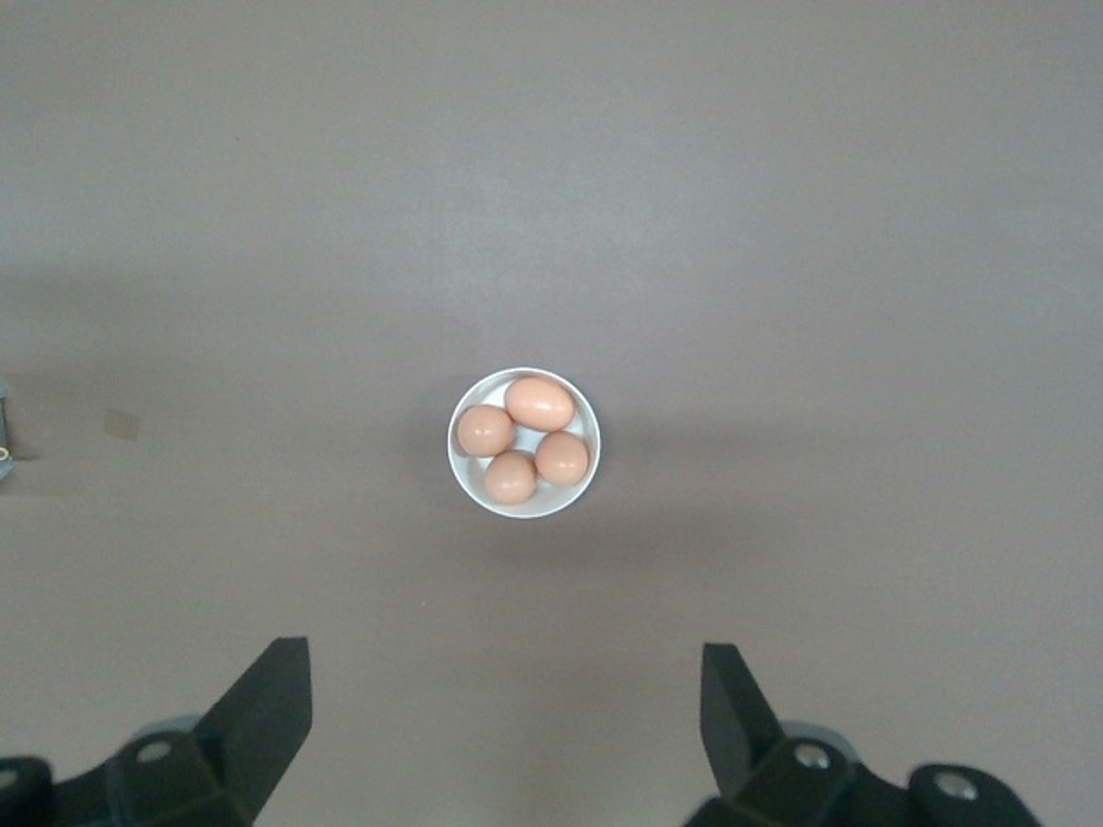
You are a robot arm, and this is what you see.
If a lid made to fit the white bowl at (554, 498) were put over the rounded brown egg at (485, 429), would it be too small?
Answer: no
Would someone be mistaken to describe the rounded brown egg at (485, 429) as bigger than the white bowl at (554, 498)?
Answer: yes
